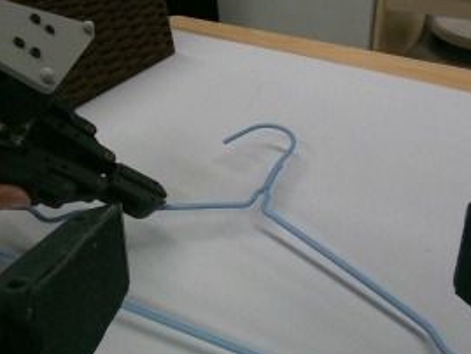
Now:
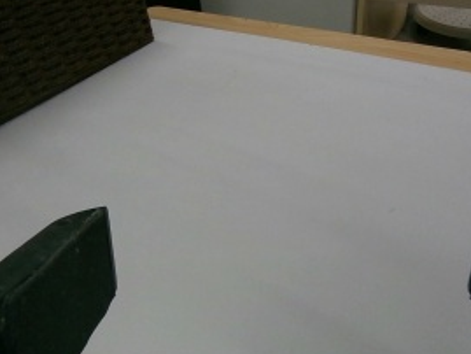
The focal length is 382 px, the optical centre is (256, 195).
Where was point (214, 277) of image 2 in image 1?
[241, 319]
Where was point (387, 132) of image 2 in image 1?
[420, 162]
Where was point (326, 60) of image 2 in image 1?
[353, 80]
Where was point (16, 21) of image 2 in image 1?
hidden
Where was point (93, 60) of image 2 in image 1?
[114, 73]
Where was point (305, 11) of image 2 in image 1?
[322, 20]
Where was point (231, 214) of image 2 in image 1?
[258, 248]
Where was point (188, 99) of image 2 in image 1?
[210, 117]
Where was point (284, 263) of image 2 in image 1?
[315, 306]
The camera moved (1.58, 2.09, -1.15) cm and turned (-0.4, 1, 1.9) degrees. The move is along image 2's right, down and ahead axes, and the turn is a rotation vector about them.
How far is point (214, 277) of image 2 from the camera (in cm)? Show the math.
In image 1: (241, 319)
Lens distortion: small
Without the rotation = (241, 319) rotated by (0.4, -1, -1.9) degrees = (238, 317)
Disparity in y = 317 - 277 = 40 px
Pixels from centre = 317 - 195 = 122 px
Depth = (focal length · move down - pixels from centre · move ahead) / disparity = (382 · 2.09 - 122 · (-1.15)) / 40 = (798.38 - (-140.3)) / 40 = 938.68 / 40 = 23.5 cm
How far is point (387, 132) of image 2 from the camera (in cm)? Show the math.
In image 1: (420, 162)
Lens distortion: small
Without the rotation = (420, 162) rotated by (0.4, -1, -1.9) degrees = (411, 154)
Disparity in x = 411 - 387 = 24 px
Pixels from centre = 411 - 256 = 155 px
Depth = (focal length · move right - pixels from centre · move ahead) / disparity = (382 · 1.58 - 155 · (-1.15)) / 24 = (603.56 - (-178.25)) / 24 = 781.81 / 24 = 32.6 cm
